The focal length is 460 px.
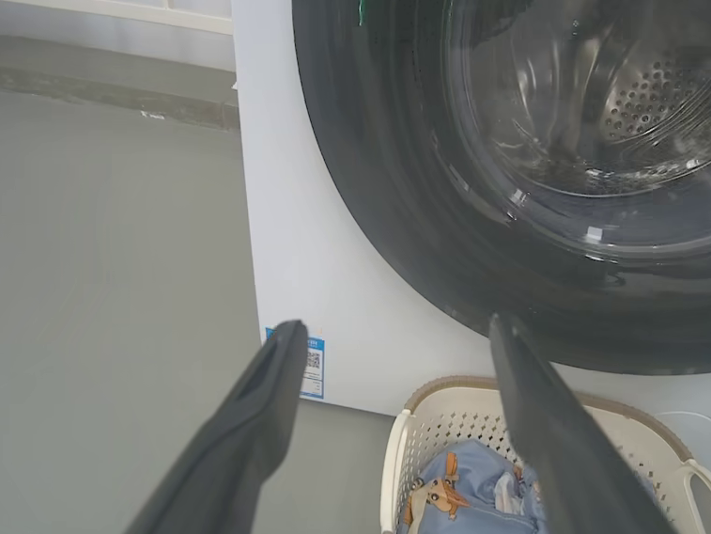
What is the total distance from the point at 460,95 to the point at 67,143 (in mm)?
1095

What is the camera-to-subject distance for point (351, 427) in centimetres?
58.2

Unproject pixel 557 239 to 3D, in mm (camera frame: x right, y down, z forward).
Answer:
(162, -22, 360)

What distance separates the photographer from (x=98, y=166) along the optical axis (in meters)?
1.049

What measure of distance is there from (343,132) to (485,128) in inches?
4.25

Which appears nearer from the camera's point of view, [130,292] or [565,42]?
[565,42]

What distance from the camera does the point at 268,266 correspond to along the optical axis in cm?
45.8

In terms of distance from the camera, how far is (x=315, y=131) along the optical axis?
33.4 cm

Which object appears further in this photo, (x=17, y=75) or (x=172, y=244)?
(x=17, y=75)

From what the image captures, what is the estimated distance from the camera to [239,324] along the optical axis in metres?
0.707

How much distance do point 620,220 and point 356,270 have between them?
23.2 cm

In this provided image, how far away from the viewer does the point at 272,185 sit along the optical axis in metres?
0.398

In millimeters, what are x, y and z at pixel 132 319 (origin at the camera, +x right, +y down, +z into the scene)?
(-317, 74, 710)

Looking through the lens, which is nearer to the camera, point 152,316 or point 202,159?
point 152,316

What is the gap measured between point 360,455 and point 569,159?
1.313 feet

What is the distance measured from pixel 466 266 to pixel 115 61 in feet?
4.383

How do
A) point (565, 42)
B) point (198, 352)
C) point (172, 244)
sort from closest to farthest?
point (565, 42), point (198, 352), point (172, 244)

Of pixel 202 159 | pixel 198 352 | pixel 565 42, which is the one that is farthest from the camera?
pixel 202 159

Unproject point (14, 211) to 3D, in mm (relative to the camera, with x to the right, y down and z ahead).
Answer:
(-620, -103, 905)

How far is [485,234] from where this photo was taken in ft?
1.186

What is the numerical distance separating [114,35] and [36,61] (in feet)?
0.698

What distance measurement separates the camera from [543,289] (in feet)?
1.215

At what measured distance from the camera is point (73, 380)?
624 mm
